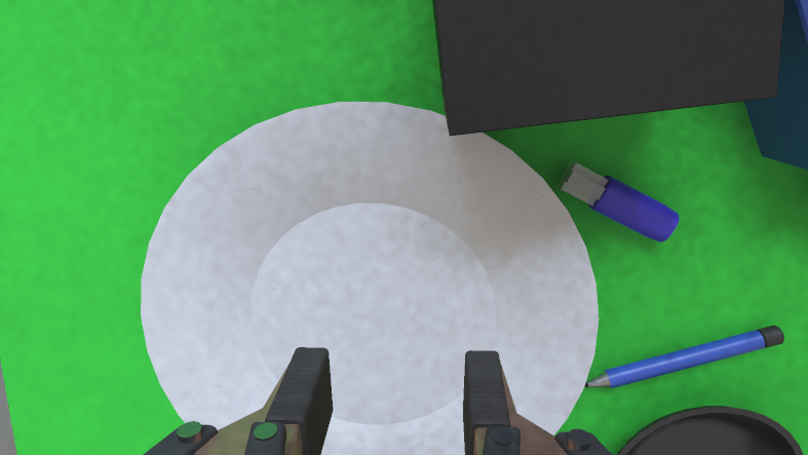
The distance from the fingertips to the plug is 12 centimetres.
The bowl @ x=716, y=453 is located 20 centimetres from the end effector's fingertips.
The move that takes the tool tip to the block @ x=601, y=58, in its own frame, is 5 centimetres to the right, 8 centimetres up and 2 centimetres forward.
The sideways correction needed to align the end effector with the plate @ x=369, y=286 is 2 centimetres to the left.
